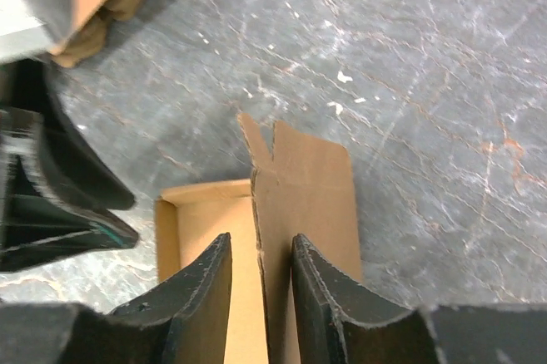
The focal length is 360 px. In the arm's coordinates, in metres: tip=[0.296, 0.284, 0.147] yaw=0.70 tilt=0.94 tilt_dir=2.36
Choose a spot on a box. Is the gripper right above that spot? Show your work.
Box: at (294, 199)
Where the gripper would land: (260, 240)
Gap right in the image ≈ 0.013 m
Gap up in the image ≈ 0.017 m
Image right, in the arm's axes = (cos(yaw), sin(yaw)) = (cos(0.70), sin(0.70)) = (0.765, 0.644)
Image up, in the arm's axes = (-sin(yaw), cos(yaw)) = (-0.644, 0.765)
Move = gap right × image right + gap up × image up = 0.013 × (0.765, 0.644) + 0.017 × (-0.644, 0.765) = (-0.001, 0.021) m
Goal = tip + move = (0.296, 0.284) + (-0.001, 0.021) = (0.295, 0.305) m
Length of the move = √((-0.001)² + 0.021²) = 0.021 m
Lined up (within 0.02 m)? 0.021 ≥ 0.02, so no
